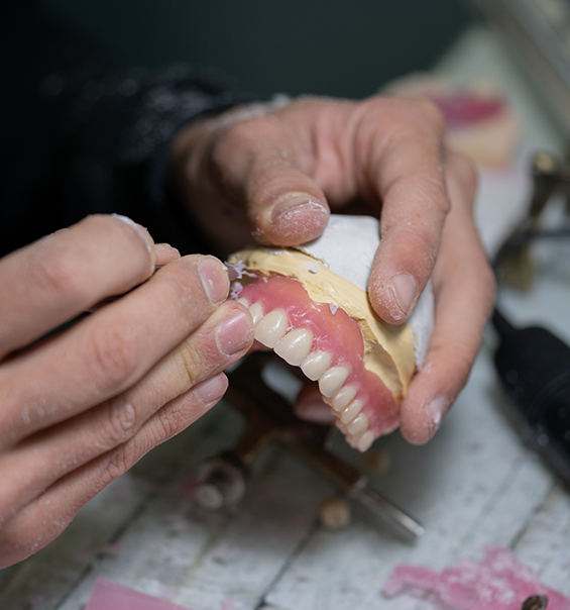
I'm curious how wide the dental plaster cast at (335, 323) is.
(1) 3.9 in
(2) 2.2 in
(2) 2.2 in

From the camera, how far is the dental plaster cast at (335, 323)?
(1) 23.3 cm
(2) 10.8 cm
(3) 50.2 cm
(1) 23.3 cm

